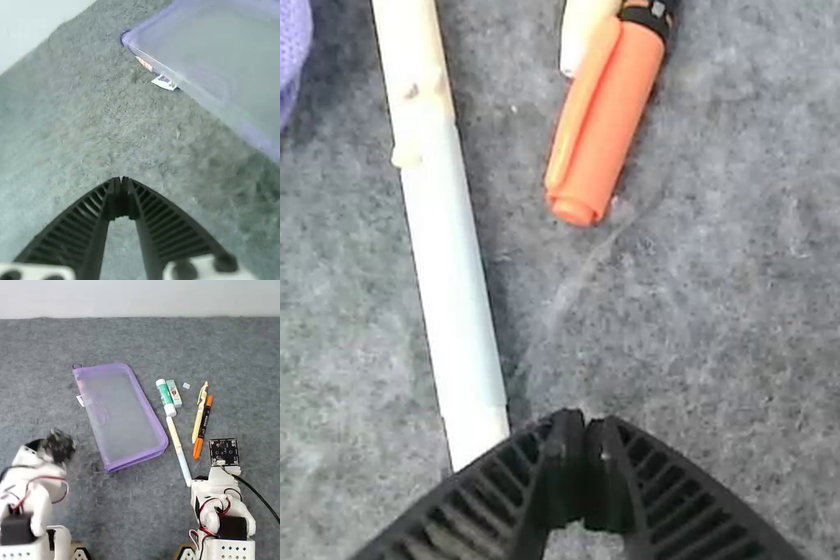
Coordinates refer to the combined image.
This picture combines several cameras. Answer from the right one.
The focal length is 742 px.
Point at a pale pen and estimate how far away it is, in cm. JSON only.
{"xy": [436, 198], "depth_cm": 13.8}
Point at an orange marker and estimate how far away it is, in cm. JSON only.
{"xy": [623, 84], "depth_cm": 14.1}
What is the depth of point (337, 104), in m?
0.15
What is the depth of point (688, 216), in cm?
14.7
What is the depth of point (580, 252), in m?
0.14
